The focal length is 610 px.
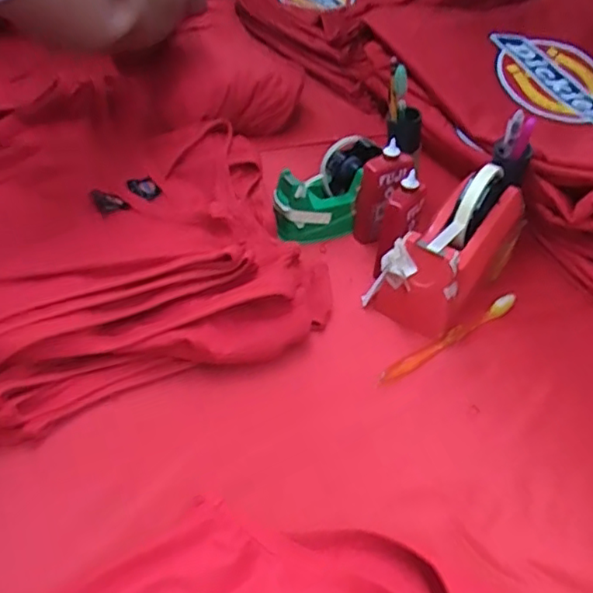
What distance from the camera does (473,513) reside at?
0.464 meters

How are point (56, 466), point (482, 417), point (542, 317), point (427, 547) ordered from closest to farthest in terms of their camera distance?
point (427, 547) < point (56, 466) < point (482, 417) < point (542, 317)

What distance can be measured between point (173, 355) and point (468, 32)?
26.41 inches

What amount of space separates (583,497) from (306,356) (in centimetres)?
25.4

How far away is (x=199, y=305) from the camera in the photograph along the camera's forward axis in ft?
1.793

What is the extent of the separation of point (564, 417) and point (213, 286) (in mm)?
336

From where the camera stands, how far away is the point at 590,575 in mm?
432

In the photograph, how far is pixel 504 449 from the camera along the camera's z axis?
0.512m

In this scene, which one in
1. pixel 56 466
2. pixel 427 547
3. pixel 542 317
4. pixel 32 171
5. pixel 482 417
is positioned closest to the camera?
pixel 427 547

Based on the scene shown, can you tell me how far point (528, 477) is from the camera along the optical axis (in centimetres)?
49.4

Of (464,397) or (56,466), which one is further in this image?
(464,397)

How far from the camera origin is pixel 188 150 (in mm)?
751

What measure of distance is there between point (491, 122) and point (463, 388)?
1.259 ft

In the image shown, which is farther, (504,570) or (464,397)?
(464,397)

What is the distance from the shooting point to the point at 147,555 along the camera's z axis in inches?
15.51

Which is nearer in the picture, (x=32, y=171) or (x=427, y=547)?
(x=427, y=547)

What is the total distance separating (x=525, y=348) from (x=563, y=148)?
0.765ft

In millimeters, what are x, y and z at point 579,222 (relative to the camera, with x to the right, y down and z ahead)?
(290, -76, 625)

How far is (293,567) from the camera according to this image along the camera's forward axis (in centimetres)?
41.2

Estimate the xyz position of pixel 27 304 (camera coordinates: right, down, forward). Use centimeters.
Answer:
(-22.3, 0.7, 50.6)

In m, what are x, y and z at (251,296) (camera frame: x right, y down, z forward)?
(-0.040, 0.000, 0.548)

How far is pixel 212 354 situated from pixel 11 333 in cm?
16.3

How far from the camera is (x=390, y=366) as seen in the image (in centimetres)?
56.3
